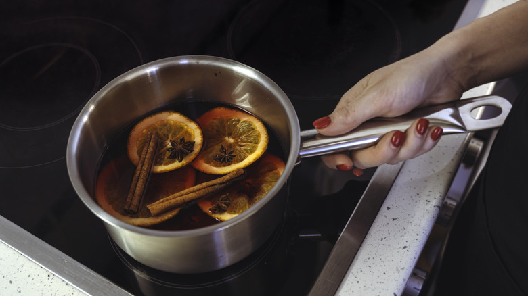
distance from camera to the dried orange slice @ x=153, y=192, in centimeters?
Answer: 47.0
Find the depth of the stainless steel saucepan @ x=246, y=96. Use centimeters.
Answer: 50.4
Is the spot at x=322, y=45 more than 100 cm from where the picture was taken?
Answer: Nope
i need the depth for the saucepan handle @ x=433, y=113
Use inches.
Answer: 18.8
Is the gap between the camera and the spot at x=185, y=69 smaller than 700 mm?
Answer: Yep
